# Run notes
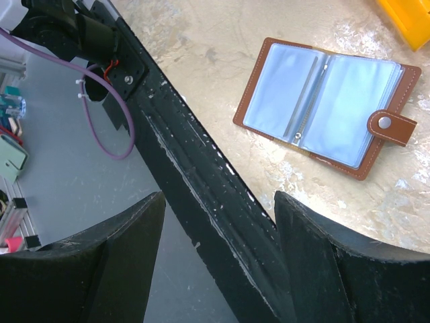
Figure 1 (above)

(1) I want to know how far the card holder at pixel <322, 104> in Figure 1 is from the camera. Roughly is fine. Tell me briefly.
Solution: Roughly 255 millimeters from the viewpoint.
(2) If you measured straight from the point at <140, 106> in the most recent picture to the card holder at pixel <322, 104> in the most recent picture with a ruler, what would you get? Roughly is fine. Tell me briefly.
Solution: Looks like 274 millimeters.
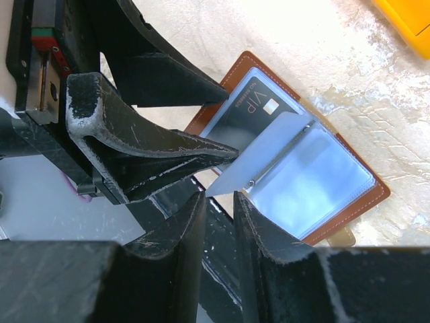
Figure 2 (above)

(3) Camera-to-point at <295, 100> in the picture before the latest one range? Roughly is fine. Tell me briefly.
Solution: Its depth is about 270 millimeters.
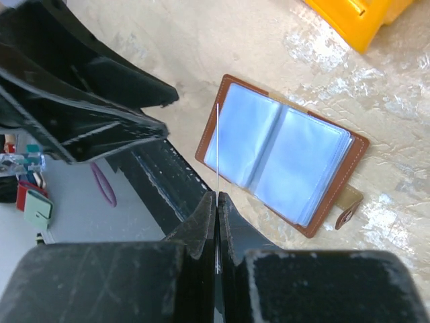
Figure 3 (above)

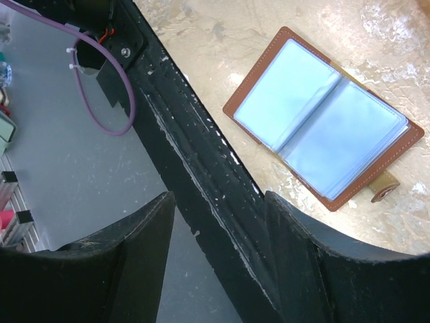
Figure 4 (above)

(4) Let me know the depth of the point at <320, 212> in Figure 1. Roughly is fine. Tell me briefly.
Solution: The depth is 270 millimeters.
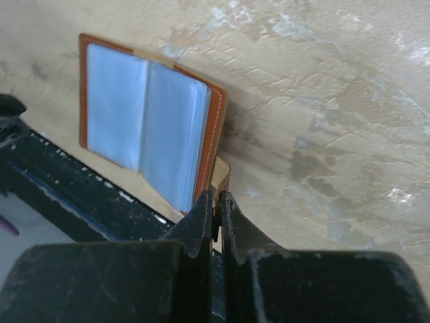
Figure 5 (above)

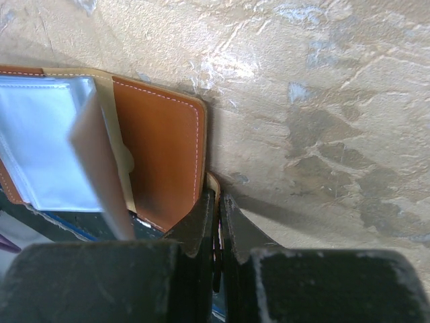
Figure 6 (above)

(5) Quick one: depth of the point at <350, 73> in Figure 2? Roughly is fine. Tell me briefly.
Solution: Roughly 197 millimeters from the viewpoint.
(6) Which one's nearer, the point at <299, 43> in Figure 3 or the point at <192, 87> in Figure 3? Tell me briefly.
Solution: That would be the point at <299, 43> in Figure 3.
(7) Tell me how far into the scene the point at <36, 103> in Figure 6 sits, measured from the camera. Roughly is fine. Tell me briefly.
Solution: That's 147 millimeters.
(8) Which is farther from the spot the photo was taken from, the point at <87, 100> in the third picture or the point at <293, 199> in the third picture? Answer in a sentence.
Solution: The point at <293, 199> in the third picture is further away.
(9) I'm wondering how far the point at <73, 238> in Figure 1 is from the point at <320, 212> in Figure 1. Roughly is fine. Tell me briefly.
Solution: Roughly 240 millimeters.
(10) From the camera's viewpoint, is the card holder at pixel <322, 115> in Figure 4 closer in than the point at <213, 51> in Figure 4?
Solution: yes
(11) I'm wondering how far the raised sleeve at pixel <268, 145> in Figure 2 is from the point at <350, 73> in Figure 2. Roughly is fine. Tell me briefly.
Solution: Approximately 81 millimeters.
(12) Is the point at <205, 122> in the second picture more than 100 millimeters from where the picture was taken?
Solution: yes
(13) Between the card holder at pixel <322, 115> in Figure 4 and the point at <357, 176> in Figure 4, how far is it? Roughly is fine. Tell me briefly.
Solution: I get 65 millimeters.
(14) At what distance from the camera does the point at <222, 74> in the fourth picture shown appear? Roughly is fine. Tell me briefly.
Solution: I'd estimate 309 millimeters.
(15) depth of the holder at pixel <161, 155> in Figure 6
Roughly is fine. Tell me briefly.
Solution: Roughly 146 millimeters.
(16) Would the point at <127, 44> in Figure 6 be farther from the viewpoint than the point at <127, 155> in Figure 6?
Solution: no
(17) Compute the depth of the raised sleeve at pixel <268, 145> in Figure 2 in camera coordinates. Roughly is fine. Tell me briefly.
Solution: Roughly 200 millimeters.
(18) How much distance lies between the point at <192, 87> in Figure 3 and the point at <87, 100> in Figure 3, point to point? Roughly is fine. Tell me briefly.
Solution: About 163 millimeters.
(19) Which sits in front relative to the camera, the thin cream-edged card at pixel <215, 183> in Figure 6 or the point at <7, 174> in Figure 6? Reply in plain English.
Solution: Should be the thin cream-edged card at pixel <215, 183> in Figure 6.
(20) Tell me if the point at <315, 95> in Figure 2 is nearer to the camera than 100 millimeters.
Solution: no
